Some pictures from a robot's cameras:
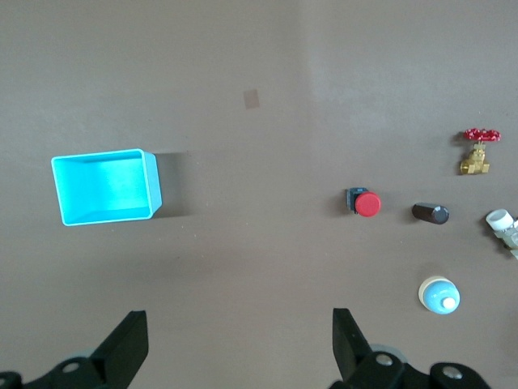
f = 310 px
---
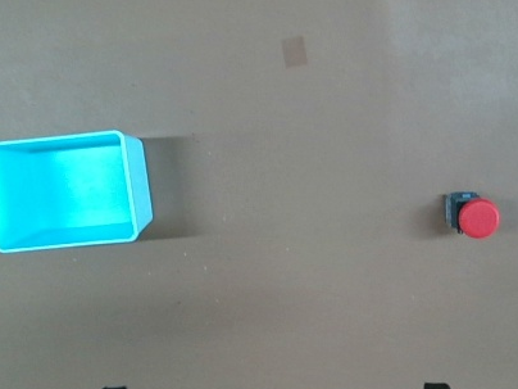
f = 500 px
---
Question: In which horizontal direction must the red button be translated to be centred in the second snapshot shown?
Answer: Left

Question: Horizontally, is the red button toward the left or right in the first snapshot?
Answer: Right

